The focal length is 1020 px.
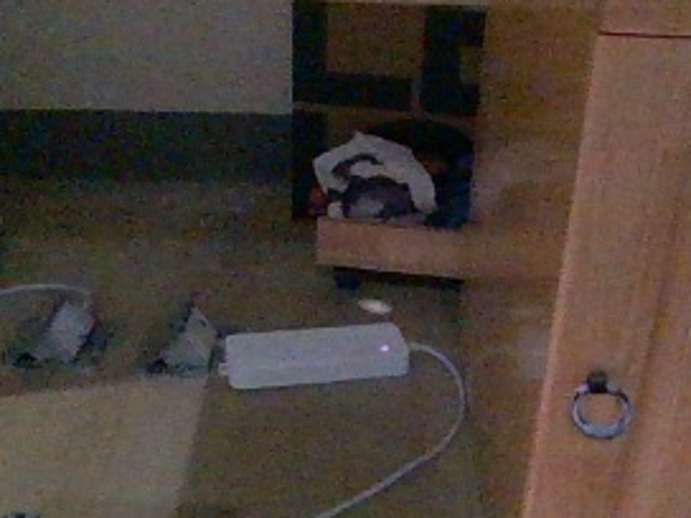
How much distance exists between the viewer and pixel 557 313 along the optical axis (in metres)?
0.655

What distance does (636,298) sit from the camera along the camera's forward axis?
0.644m

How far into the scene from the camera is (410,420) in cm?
102.7

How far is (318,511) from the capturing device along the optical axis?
0.921 metres

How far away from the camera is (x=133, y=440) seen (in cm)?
100.3

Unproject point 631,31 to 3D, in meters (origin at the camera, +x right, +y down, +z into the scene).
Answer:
(0.158, -0.125, 0.566)

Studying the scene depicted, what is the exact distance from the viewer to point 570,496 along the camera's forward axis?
0.717 metres

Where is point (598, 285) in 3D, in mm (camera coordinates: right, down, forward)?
(161, 17, 643)

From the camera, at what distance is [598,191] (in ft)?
2.014

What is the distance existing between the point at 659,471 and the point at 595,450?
0.054 meters

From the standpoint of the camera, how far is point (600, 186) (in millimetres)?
612

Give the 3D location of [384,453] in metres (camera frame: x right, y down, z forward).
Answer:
(0.039, 0.192, 0.988)

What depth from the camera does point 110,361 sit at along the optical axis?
111.1 centimetres
